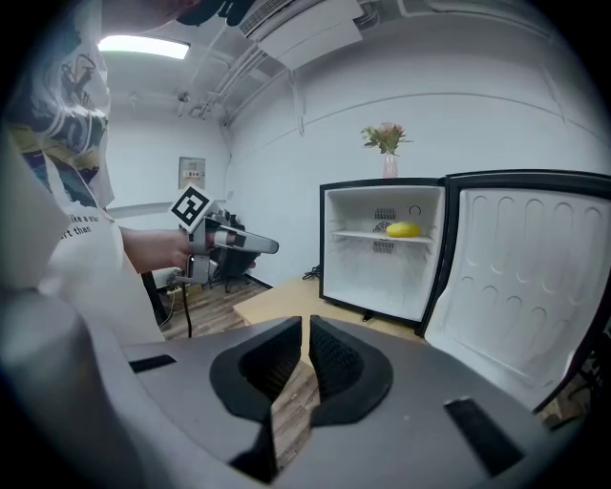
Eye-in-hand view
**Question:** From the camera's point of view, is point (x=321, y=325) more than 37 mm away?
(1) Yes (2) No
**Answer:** (1) Yes

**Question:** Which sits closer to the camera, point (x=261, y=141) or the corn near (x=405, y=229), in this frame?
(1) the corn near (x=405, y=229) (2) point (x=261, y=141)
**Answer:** (1) the corn near (x=405, y=229)

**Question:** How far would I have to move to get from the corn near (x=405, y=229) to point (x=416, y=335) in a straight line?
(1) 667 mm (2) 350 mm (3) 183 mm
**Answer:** (2) 350 mm

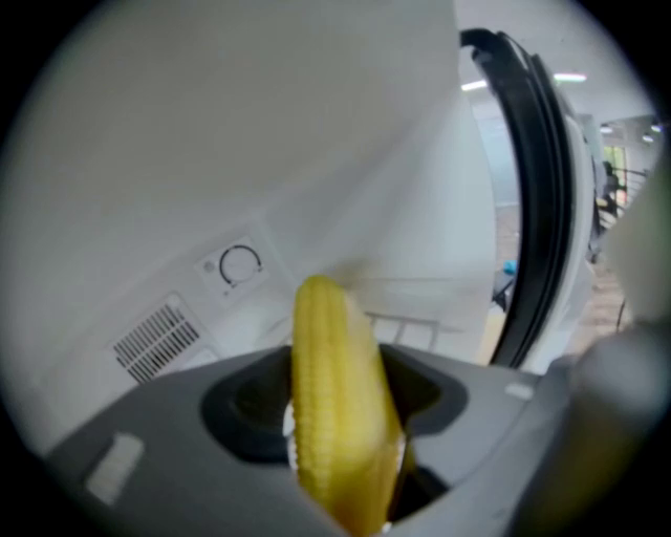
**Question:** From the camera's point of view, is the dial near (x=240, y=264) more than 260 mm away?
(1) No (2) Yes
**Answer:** (1) No

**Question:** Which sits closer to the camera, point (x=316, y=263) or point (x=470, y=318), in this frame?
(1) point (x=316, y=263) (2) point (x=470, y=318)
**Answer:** (2) point (x=470, y=318)

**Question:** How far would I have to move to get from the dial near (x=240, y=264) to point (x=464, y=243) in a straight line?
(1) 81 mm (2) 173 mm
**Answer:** (2) 173 mm

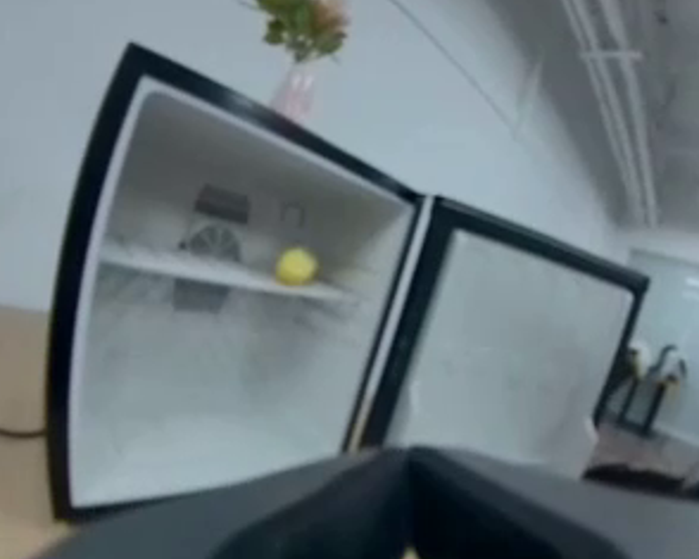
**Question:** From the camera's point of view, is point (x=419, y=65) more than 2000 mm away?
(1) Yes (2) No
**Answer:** (2) No

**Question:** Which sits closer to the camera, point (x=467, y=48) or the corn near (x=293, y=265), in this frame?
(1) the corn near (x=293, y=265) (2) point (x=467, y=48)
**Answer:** (1) the corn near (x=293, y=265)

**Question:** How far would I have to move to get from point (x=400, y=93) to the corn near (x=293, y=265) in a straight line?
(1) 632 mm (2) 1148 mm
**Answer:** (2) 1148 mm

